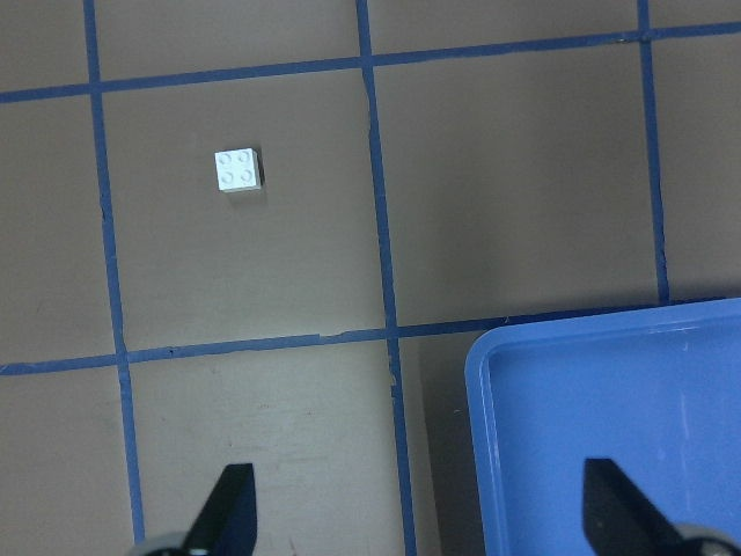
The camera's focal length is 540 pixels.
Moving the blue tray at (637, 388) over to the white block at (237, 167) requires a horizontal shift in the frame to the left.
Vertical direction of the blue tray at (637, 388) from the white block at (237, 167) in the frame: down
